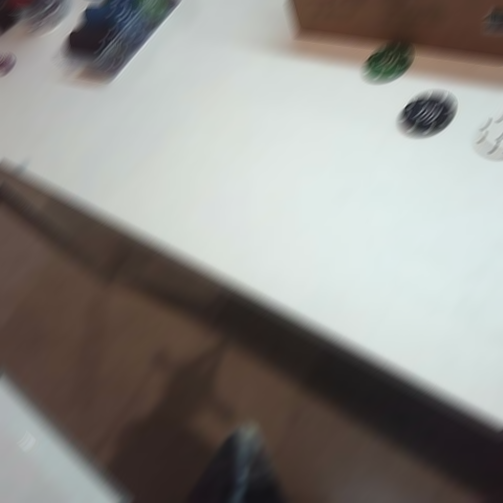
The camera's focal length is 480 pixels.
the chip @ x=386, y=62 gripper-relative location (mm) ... right by 86, up by 5 and forward by 369
